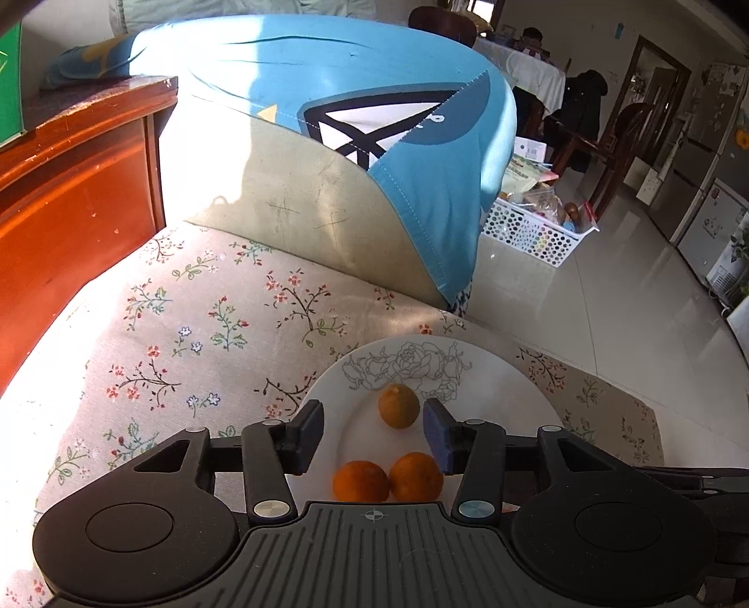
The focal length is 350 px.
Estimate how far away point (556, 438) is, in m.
0.088
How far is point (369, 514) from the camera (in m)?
0.058
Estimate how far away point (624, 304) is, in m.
1.178
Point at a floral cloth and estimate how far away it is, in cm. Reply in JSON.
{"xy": [187, 351], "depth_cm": 23.2}
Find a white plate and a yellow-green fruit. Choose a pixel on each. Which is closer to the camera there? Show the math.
White plate: pixel (468, 356), depth ≈ 26.6 cm
Yellow-green fruit: pixel (399, 406), depth ≈ 21.9 cm
Depths: 21.9 < 26.6
Closer: yellow-green fruit
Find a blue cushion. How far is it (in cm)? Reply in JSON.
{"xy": [375, 117], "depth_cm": 21.5}
